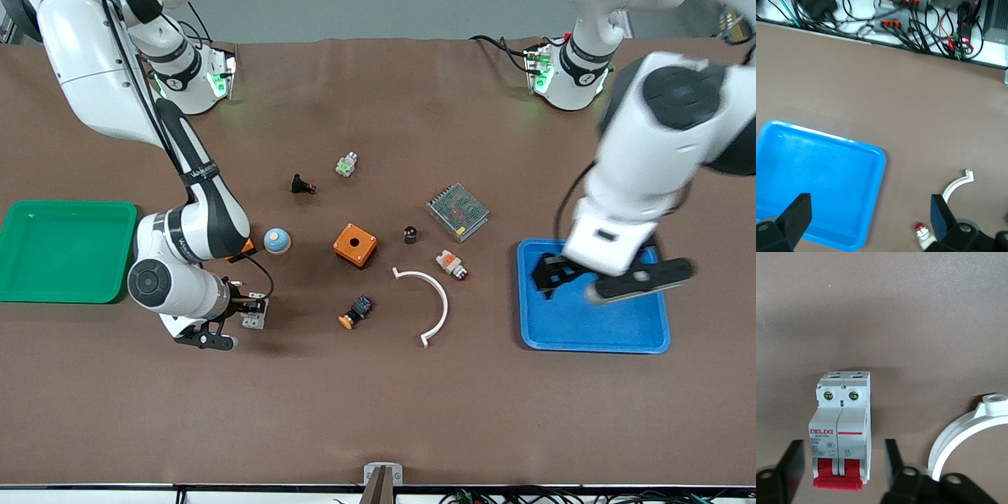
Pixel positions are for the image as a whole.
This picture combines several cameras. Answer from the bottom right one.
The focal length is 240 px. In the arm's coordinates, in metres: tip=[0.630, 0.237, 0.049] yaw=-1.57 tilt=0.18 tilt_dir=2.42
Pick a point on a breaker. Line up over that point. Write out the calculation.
Breaker: at (840, 430)
Spot straight below the gripper: (843, 450)
Offset right in the picture ≈ 0.000 m
Offset up in the picture ≈ 0.022 m
Picture right, in the arm's axes = (cos(yaw), sin(yaw)) = (cos(-1.57), sin(-1.57)) = (0.001, -1.000)
Picture up, in the arm's axes = (-sin(yaw), cos(yaw)) = (1.000, 0.001)
Move = offset right * picture right + offset up * picture up = 0.000 * (0.001, -1.000) + 0.022 * (1.000, 0.001) = (0.022, 0.000) m
Goal = tip + move = (0.630, 0.237) + (0.022, 0.000) = (0.652, 0.237) m
Distance to move = sqrt(0.022^2 + 0.000^2) = 0.022 m
Lined up before moving (within 0.02 m)? 0.022 >= 0.02, so no
